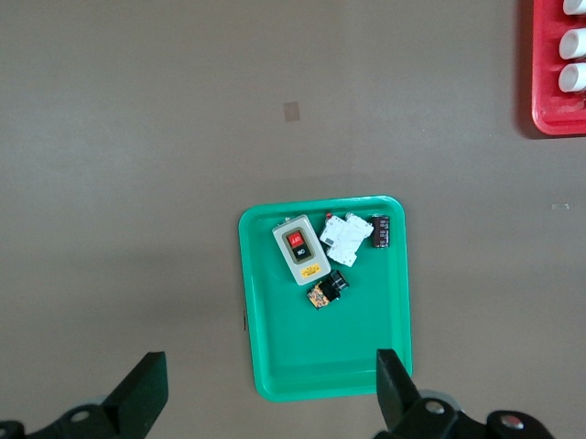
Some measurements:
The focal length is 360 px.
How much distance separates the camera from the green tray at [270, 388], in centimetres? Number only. 59.2
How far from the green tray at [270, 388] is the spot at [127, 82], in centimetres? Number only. 54.8
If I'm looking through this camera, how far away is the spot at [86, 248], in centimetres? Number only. 58.5
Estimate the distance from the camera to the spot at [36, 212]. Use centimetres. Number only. 57.7
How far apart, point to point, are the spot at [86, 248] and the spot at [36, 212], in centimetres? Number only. 9.9
